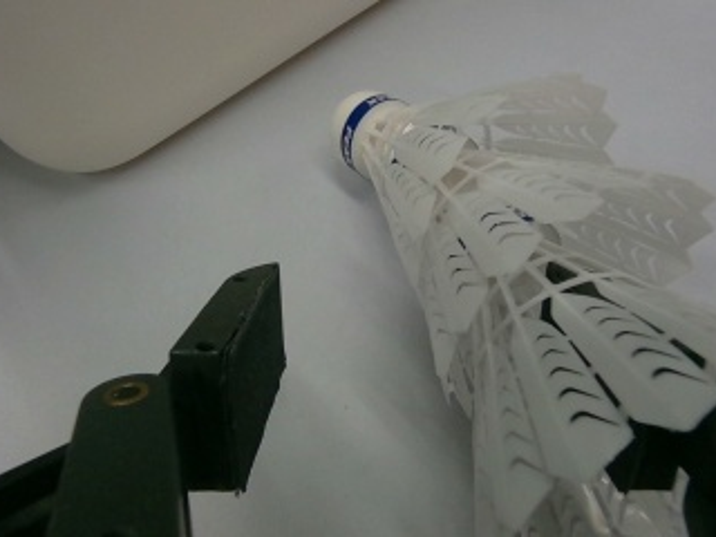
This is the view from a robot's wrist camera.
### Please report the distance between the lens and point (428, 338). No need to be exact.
13cm.

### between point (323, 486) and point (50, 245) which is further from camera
Point (50, 245).

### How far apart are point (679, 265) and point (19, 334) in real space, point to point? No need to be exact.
19cm.

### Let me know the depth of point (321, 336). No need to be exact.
14cm.

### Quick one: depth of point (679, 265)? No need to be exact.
13cm.

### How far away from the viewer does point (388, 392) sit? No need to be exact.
12cm.

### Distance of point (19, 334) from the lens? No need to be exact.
15cm.

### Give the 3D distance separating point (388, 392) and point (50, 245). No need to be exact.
13cm.

